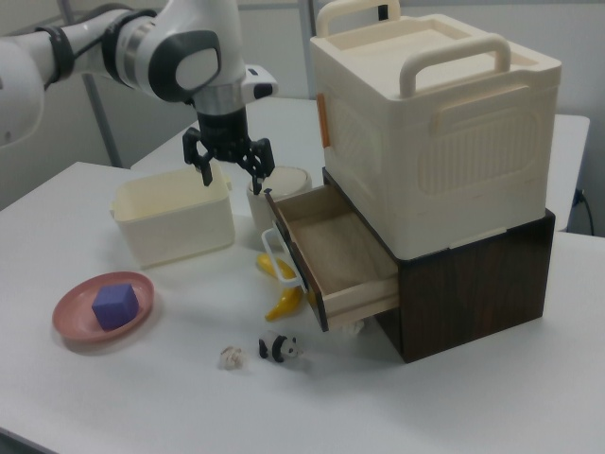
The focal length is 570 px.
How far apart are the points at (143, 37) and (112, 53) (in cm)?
5.3
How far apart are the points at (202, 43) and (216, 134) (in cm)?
17.0
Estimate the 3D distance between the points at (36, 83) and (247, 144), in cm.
37.0
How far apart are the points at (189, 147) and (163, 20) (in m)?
0.253
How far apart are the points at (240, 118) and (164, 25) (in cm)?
19.5
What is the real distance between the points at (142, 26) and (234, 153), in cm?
25.0
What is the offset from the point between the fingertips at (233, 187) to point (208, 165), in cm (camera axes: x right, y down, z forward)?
-4.1, -3.6, -0.9
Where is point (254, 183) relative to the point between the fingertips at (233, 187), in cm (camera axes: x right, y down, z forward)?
4.0, -0.5, -3.8
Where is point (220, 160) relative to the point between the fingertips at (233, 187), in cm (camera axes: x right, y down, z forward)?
-1.4, -4.1, -4.8
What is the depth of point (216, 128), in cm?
86.2
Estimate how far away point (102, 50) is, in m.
0.745
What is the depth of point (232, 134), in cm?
87.3
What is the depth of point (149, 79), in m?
0.711
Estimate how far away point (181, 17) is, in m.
0.719
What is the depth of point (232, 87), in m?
0.817
